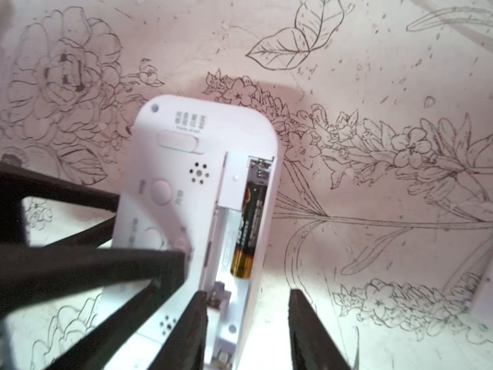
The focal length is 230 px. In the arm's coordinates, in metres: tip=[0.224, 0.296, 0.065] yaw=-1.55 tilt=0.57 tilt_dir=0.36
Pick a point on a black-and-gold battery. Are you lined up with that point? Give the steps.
Black-and-gold battery: pixel (256, 190)
Where the gripper would land: (256, 288)
Error right in the image ≈ 0.002 m
Error up in the image ≈ 0.043 m
Image right, in the arm's axes = (cos(yaw), sin(yaw)) = (cos(-1.55), sin(-1.55)) = (0.021, -1.000)
Image up, in the arm's axes = (-sin(yaw), cos(yaw)) = (1.000, 0.021)
Move = error right × image right + error up × image up = 0.002 × (0.021, -1.000) + 0.043 × (1.000, 0.021) = (0.043, -0.001) m
Goal = tip + move = (0.224, 0.296) + (0.043, -0.001) = (0.267, 0.295) m
Distance to move = √(0.043² + (-0.001)²) = 0.043 m
Lined up (within 0.02 m)? 0.043 ≥ 0.02, so no
